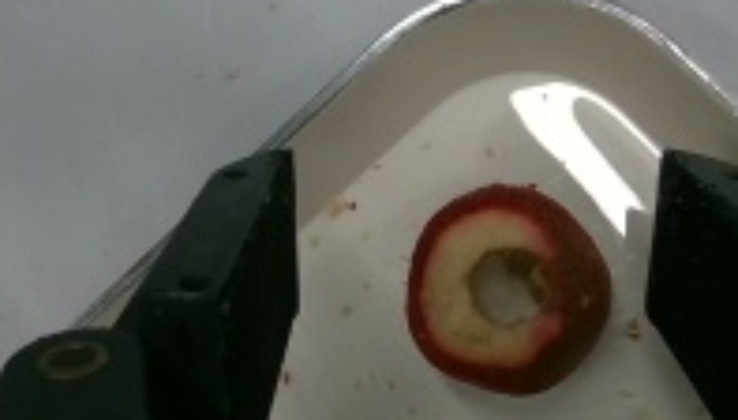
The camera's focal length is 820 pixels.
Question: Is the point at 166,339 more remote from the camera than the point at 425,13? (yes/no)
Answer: no

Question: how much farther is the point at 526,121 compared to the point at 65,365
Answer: about 6.5 cm

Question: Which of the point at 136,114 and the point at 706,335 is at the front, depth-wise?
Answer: the point at 706,335

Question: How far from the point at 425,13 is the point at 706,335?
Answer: about 6.7 cm

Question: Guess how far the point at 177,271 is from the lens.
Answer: about 7.4 cm

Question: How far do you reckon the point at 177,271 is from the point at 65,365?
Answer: about 1.3 cm

